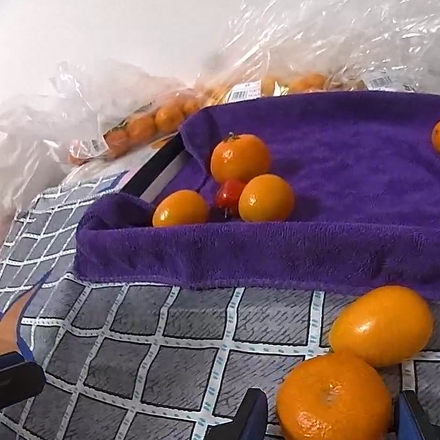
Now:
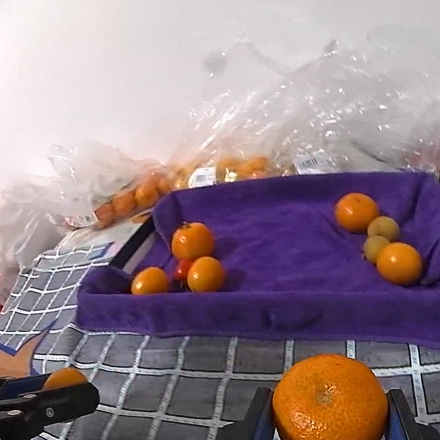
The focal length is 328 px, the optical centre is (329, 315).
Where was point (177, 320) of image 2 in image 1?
[224, 263]
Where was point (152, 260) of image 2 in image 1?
[181, 183]
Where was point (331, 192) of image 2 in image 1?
[417, 115]
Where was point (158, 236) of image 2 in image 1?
[188, 156]
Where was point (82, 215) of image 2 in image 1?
[89, 140]
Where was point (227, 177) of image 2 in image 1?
[276, 92]
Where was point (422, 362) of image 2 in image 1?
out of view
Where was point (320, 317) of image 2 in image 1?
out of view
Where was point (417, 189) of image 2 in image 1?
out of view
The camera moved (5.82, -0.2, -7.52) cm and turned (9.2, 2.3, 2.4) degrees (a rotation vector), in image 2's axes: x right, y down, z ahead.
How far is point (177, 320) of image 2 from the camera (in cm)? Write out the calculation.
In image 1: (224, 263)
Lens distortion: too large to triangulate
Depth ≈ 23.2 cm
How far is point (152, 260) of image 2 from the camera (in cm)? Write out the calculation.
In image 1: (181, 183)
Lens distortion: too large to triangulate
Depth ≈ 31.5 cm
